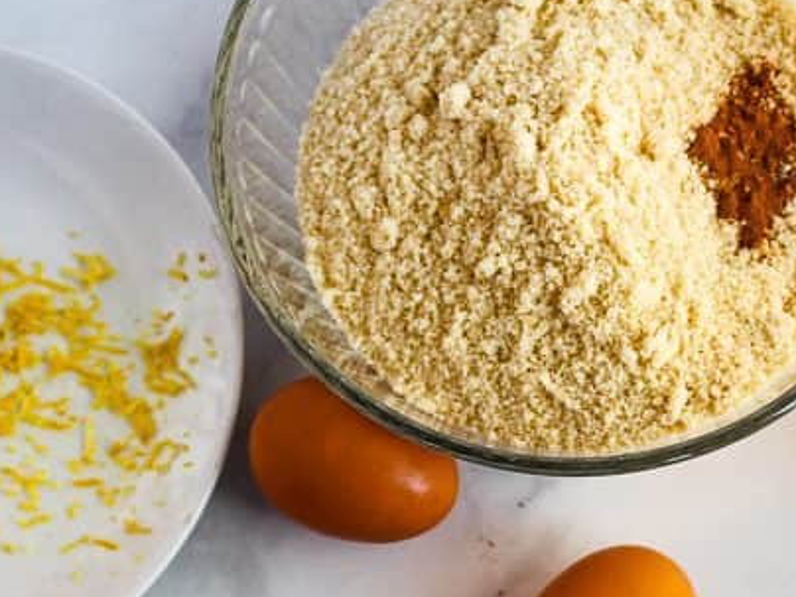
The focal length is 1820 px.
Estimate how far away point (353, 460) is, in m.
0.485
